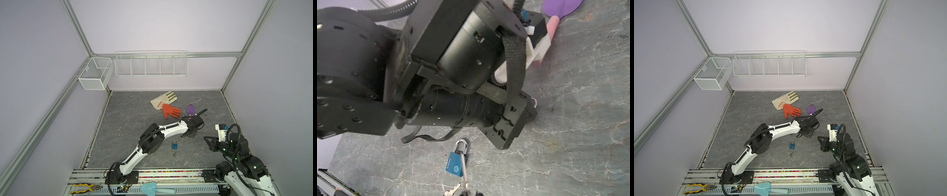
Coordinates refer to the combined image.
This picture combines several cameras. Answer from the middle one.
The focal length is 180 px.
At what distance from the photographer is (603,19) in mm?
293

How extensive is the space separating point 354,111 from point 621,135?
29.0cm

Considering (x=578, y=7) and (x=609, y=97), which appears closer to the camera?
(x=609, y=97)

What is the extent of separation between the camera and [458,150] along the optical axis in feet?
1.137

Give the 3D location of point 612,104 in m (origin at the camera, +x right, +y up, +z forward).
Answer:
(0.189, -0.008, 0.243)

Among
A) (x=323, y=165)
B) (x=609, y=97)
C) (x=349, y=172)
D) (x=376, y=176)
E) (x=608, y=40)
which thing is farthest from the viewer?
(x=323, y=165)

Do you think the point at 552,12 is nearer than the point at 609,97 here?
No

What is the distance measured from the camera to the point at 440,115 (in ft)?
0.520

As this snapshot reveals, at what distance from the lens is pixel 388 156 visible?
46.1cm

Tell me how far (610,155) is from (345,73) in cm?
28.8

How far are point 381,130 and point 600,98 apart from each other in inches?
11.00

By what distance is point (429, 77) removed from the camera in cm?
12.3

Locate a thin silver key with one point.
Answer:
[464, 170]

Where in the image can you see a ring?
(450, 195)

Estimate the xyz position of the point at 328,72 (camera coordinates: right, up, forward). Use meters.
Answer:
(-0.081, 0.013, 0.097)

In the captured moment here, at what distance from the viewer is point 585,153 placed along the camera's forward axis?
23.8 cm

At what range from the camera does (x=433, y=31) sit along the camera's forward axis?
10.4 centimetres

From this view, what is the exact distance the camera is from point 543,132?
277 millimetres

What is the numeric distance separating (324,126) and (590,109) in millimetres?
302
